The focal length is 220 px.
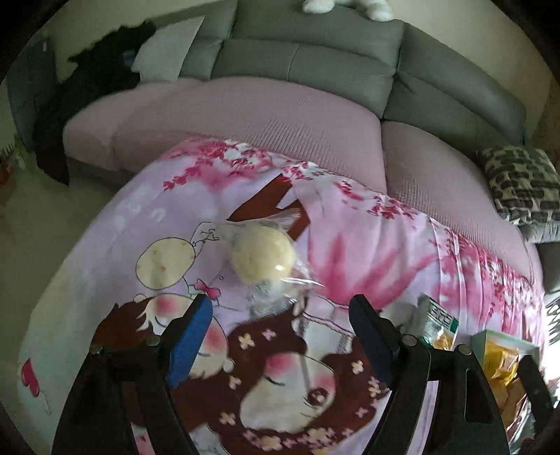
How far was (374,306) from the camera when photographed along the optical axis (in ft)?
0.679

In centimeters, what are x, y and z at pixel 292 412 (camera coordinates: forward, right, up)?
(14.3, 1.2, -14.8)

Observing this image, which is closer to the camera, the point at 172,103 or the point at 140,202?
the point at 140,202

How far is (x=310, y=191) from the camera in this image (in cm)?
28.4

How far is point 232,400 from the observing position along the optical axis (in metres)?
0.143

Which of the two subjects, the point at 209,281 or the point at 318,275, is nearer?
the point at 209,281

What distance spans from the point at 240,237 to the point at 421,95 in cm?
89.8

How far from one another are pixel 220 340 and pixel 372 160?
446mm

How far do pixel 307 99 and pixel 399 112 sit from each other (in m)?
0.400

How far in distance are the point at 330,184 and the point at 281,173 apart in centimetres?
7.3

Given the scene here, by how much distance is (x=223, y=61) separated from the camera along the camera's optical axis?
697 millimetres

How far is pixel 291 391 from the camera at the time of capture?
15.4cm

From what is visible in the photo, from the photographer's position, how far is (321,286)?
21.2 cm

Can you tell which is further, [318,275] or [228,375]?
[318,275]

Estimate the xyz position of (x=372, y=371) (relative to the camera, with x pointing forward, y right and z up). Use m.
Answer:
(0.168, 0.091, -0.127)

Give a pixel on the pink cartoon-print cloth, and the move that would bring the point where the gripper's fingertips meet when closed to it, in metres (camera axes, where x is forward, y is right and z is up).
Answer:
(367,245), offset (0.118, 0.108, 0.029)

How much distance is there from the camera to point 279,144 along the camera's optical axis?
0.372 metres

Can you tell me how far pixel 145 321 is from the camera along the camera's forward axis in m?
0.163
